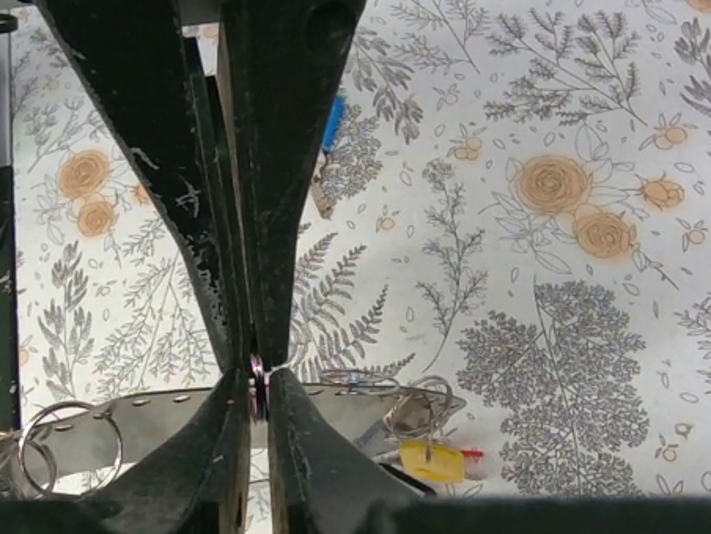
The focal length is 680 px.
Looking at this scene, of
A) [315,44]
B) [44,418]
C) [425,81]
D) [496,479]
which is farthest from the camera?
[425,81]

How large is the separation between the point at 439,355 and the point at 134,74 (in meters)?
0.290

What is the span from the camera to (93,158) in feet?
1.517

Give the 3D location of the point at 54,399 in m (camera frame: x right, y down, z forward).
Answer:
(-0.180, 0.079, 0.383)

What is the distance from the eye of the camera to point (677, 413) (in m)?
0.338

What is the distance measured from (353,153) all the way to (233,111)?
327 mm

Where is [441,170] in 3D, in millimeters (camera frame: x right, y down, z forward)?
(49, -56, 416)

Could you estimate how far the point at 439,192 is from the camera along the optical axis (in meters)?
0.410

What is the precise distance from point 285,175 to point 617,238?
1.001 ft

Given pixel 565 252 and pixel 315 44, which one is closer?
pixel 315 44

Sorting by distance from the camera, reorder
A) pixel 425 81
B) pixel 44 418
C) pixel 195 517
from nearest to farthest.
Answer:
pixel 195 517, pixel 44 418, pixel 425 81

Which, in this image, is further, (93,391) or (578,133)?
(578,133)

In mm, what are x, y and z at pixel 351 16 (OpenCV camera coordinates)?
(-1, -36, 99)

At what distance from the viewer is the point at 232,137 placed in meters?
0.114

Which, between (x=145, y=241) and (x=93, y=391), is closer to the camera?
(x=93, y=391)

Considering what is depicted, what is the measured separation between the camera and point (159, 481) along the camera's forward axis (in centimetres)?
8.2

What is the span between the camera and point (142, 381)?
1.249 ft

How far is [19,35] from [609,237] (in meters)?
0.472

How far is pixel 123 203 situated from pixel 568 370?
0.290 metres

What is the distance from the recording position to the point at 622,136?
0.410 m

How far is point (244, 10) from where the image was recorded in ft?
0.307

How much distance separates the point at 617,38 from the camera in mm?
442

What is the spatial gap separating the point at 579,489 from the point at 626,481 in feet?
0.069
